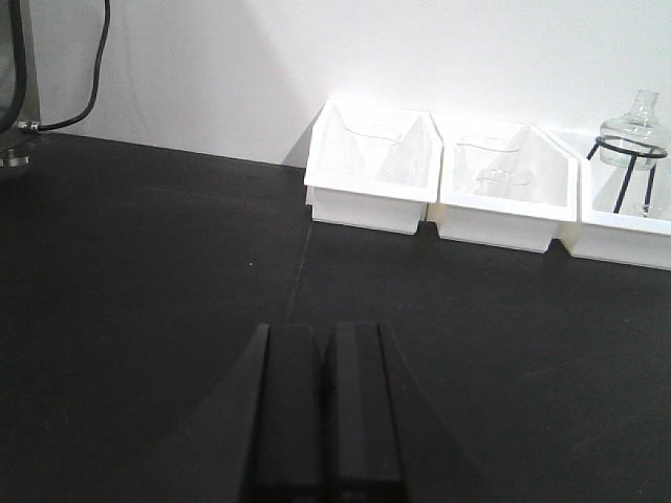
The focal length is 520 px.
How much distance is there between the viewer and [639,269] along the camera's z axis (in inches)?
24.15

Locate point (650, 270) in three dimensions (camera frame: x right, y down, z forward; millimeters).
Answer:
(383, 51, 614)

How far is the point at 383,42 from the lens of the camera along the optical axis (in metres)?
0.734

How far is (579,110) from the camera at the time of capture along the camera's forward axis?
761 mm

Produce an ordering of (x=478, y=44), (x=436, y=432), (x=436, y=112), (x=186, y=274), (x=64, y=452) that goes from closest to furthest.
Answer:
(x=436, y=432) < (x=64, y=452) < (x=186, y=274) < (x=478, y=44) < (x=436, y=112)

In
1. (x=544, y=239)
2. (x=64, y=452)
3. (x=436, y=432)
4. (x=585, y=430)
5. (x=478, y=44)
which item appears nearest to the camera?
(x=436, y=432)

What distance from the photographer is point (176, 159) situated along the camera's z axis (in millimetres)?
775

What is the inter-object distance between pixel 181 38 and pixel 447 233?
1.519 feet

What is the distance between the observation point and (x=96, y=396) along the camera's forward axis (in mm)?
336

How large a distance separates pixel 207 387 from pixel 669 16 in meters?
0.747

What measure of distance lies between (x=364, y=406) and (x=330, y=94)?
724 mm

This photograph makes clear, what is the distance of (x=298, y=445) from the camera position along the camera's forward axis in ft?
0.259

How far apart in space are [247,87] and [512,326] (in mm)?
510

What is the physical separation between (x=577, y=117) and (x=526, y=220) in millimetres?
262

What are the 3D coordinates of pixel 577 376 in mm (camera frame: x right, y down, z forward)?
(200, 118, 413)

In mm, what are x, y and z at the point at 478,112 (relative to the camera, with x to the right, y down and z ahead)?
(230, -170, 772)

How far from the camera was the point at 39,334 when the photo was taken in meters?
0.384

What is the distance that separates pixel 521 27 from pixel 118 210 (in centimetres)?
57.5

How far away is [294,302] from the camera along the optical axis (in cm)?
46.4

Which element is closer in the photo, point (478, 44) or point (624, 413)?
point (624, 413)

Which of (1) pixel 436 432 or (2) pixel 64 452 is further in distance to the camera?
(2) pixel 64 452

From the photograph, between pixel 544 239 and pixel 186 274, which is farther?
pixel 544 239

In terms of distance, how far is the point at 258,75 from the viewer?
76.6 centimetres
